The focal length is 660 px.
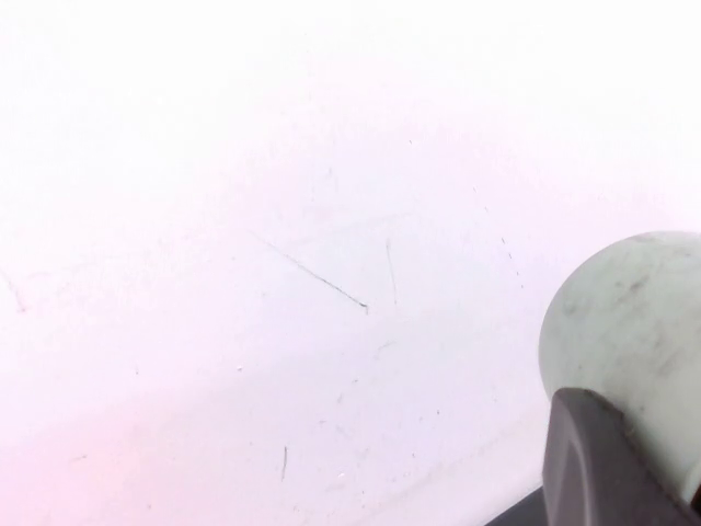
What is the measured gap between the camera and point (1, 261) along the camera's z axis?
369 millimetres

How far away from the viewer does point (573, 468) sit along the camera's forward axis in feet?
0.333

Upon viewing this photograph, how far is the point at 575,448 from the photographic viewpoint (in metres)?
0.100

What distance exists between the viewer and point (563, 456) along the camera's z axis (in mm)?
108

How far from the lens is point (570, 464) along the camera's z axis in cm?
10.4

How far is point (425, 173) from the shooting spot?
1.535ft

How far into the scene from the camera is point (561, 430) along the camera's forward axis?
0.363 feet
